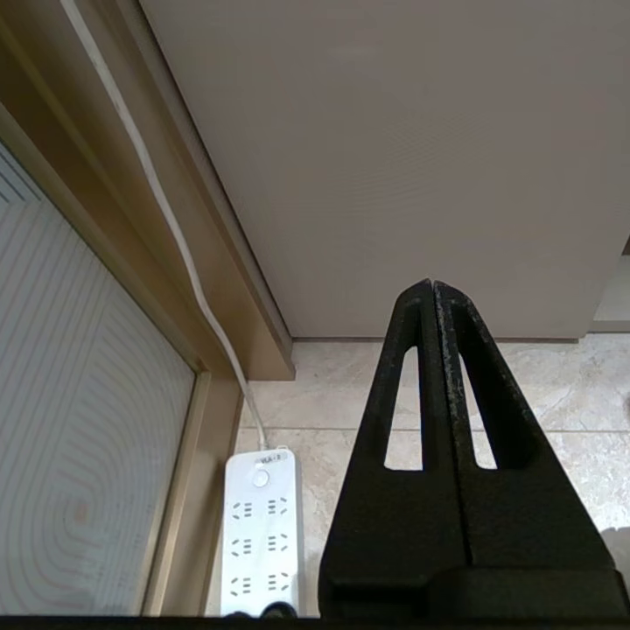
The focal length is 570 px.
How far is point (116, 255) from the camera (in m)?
0.496
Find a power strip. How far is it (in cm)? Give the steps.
Location: (264, 543)
Endpoints: (223, 531), (302, 533)
Size in the image = sqrt((302 - 223)^2 + (533 - 531)^2) = 79 px
Physical size: about 9.6 cm
Distance from the camera = focal length * physical size / size in the image = 570 * 9.6 / 79 = 69.3 cm
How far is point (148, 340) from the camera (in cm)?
58.1
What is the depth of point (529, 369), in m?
0.788
